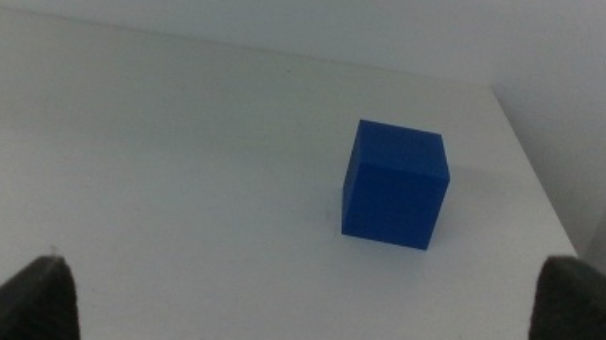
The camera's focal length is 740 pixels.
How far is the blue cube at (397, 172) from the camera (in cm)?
42.5
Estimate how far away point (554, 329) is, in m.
0.110
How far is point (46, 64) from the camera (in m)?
0.548
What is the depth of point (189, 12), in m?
0.635
